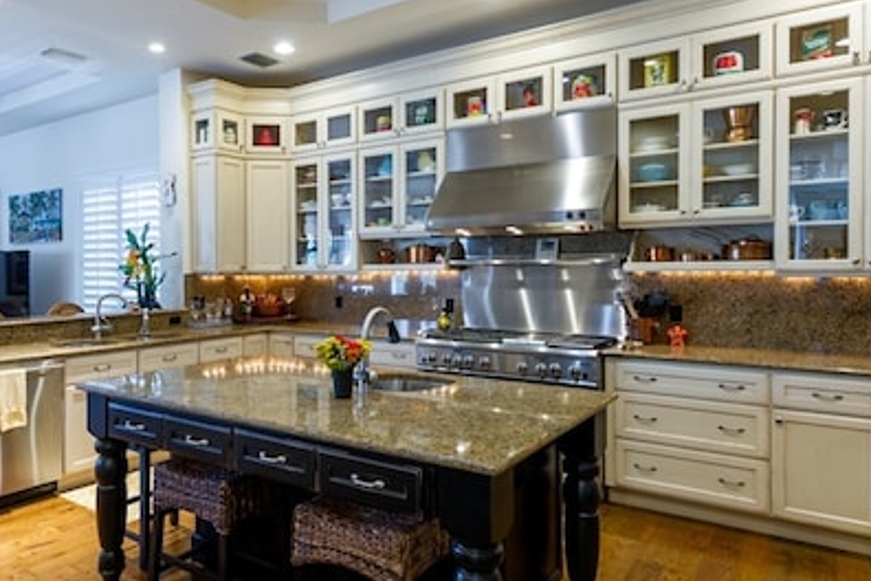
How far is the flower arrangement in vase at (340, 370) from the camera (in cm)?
247.7
